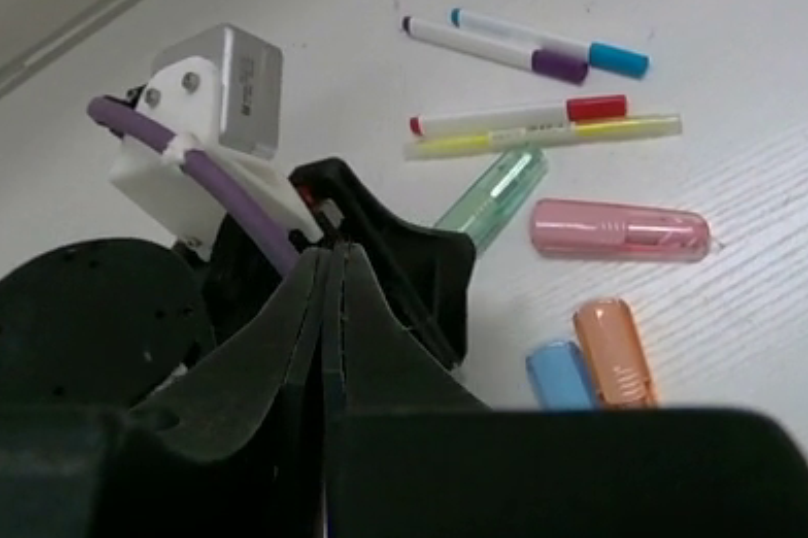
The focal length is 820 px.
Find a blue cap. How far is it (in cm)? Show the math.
Position in the image: (555, 367)
Endpoints: (535, 388), (586, 371)
Size in the image = √((586 - 535)² + (388 - 371)²) = 54 px
Real size ≈ 2.5 cm
Depth = focal length · real size / size in the image = 820 · 2.5 / 54 = 38.0 cm
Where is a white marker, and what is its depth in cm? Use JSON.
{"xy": [528, 58], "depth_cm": 46.3}
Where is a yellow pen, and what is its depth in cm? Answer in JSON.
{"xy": [646, 126], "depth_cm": 42.0}
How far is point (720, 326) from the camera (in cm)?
37.2
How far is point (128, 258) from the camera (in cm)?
19.6
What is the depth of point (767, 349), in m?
0.360
